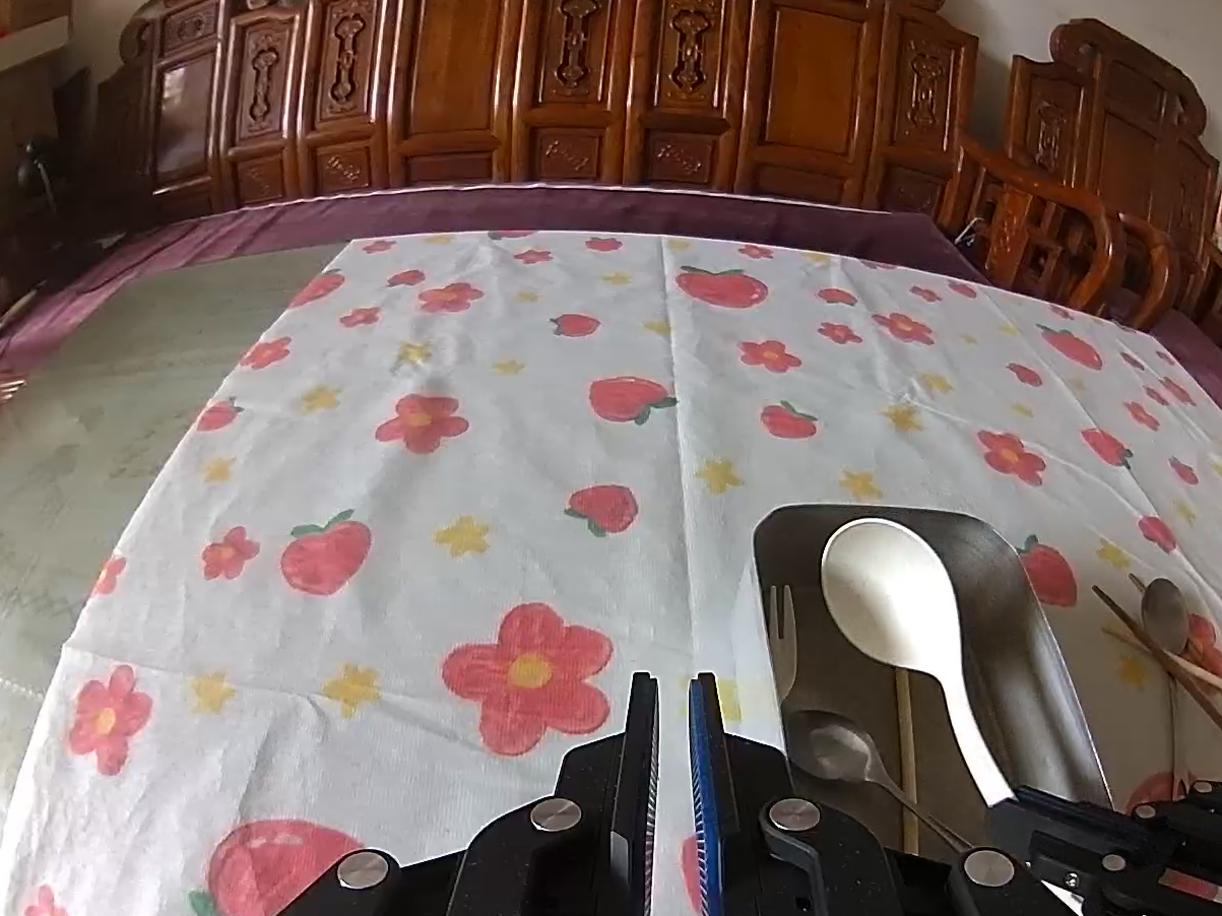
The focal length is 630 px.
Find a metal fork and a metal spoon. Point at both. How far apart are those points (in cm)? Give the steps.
Metal fork: pixel (785, 600), depth ≈ 25.6 cm
Metal spoon: pixel (830, 746), depth ≈ 22.7 cm
Gap across the image ≈ 5.7 cm
Depth gap = 25.6 − 22.7 = 2.9 cm
Total distance = √(gap across the image² + depth gap²) = √(5.7² + 2.9²) = 6.4 cm
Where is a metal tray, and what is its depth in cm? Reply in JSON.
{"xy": [1022, 692], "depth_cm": 22.9}
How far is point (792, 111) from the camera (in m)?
1.00
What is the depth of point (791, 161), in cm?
106.2
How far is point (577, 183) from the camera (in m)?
1.05
